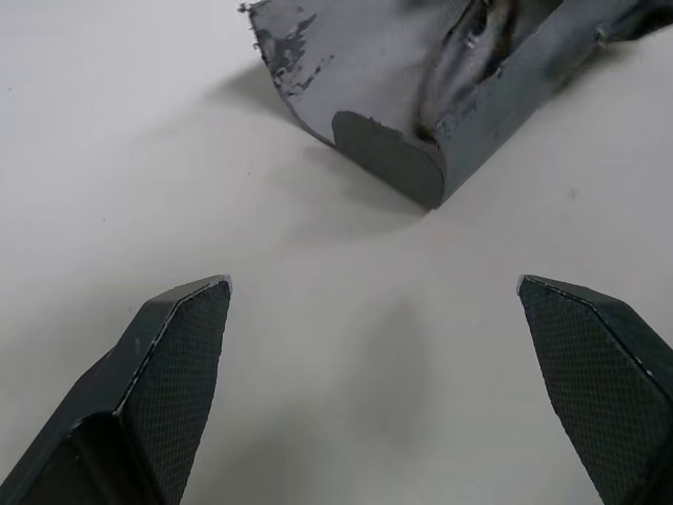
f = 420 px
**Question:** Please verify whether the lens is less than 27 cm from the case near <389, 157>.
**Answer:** Yes

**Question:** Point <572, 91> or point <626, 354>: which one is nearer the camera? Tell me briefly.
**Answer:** Depth-wise, of point <572, 91> and point <626, 354>, the nearer is point <626, 354>.

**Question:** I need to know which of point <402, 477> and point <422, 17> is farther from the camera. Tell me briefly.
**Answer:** Between point <402, 477> and point <422, 17>, the one lying at greater depth is point <422, 17>.

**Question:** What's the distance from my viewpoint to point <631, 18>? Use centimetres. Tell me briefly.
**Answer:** From where the picture was taken, point <631, 18> is about 19.4 cm away.

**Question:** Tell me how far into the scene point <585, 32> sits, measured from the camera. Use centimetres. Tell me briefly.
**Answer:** The z-distance from the camera to point <585, 32> is 17.8 cm.

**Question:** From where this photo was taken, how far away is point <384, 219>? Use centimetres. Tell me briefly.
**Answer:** Relative to the camera, point <384, 219> sits at a depth of 17.0 cm.

